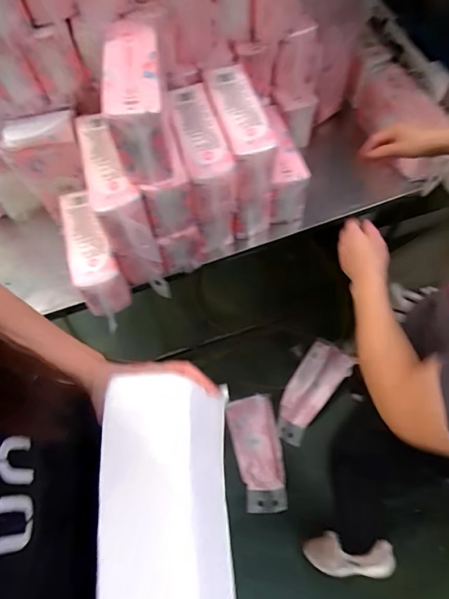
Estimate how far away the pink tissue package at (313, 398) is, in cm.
134.8
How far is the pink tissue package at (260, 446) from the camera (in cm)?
126.8
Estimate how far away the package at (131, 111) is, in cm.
66.4
